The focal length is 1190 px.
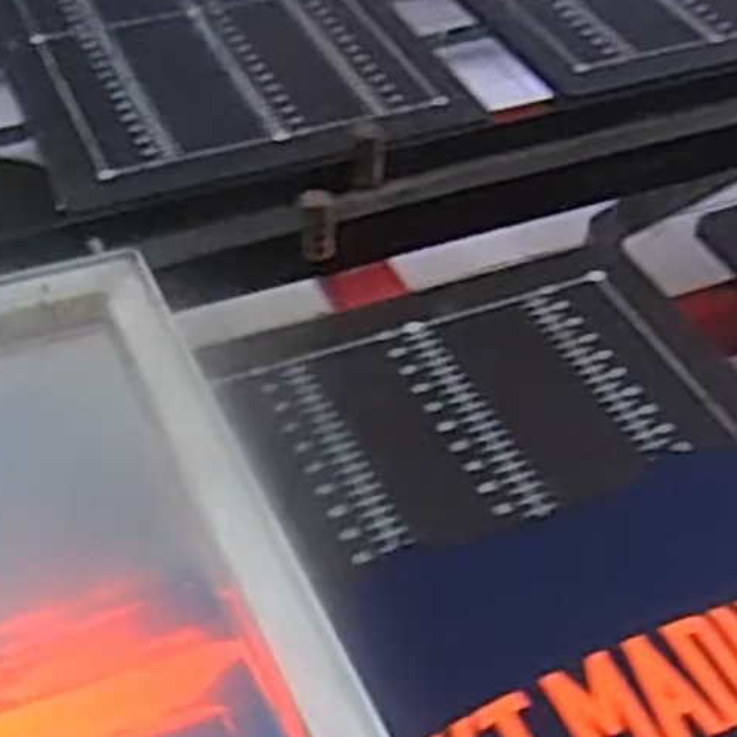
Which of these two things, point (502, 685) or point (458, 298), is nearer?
point (502, 685)

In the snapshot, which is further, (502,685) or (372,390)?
(372,390)

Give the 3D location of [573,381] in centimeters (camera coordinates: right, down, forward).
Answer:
(14.5, 1.0, 84.7)

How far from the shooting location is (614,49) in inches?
45.94

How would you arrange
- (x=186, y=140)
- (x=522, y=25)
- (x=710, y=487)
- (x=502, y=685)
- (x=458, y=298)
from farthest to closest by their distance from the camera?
(x=522, y=25)
(x=186, y=140)
(x=458, y=298)
(x=710, y=487)
(x=502, y=685)

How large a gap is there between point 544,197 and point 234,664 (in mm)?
524

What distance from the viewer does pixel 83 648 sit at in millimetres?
618

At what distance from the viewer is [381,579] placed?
71.6 centimetres

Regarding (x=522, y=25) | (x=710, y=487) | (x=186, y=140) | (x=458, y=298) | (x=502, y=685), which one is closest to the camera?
(x=502, y=685)

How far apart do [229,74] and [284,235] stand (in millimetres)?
298

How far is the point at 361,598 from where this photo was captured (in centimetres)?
70.3

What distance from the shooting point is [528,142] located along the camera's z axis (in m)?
1.04

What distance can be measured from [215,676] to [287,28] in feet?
2.47

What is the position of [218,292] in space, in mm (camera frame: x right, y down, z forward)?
(-109, -55, 873)

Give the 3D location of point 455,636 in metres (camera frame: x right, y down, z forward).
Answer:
(0.051, 0.156, 0.691)

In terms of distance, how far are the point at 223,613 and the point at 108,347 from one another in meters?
0.21

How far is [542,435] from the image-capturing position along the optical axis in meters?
0.81

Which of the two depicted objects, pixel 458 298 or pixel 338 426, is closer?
pixel 338 426

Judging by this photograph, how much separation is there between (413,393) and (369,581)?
0.17 meters

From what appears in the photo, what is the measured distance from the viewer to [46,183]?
101.8 centimetres

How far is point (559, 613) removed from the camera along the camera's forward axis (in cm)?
70.4

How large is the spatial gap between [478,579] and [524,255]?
0.32 m

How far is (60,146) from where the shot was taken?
1.04 m
